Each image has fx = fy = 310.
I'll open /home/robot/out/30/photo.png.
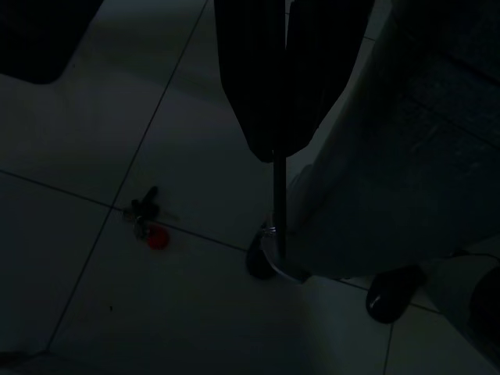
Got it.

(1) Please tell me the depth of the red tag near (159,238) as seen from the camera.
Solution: 556 mm
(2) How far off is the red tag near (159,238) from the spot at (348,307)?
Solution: 367 mm
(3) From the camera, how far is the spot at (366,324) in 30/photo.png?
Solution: 556 mm
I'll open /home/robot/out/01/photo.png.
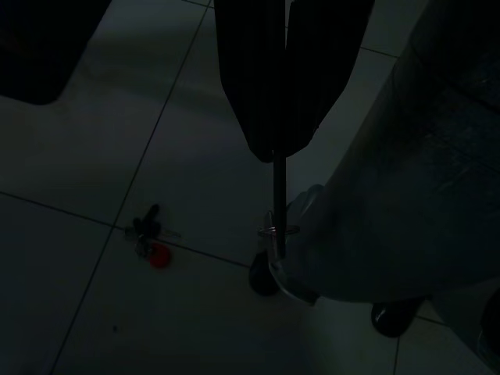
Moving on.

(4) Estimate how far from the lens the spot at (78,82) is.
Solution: 694 mm
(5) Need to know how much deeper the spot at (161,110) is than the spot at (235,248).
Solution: 89 mm
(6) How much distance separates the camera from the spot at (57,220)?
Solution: 583 mm
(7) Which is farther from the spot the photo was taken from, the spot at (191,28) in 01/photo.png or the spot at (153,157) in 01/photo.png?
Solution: the spot at (191,28) in 01/photo.png
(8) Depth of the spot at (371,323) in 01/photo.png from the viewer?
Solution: 559 mm
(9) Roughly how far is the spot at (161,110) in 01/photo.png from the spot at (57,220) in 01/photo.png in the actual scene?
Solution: 302 mm
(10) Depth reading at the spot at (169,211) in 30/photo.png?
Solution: 589 mm
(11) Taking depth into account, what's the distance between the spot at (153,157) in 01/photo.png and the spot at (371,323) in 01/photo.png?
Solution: 529 mm
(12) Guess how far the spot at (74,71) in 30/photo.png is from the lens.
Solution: 684 mm
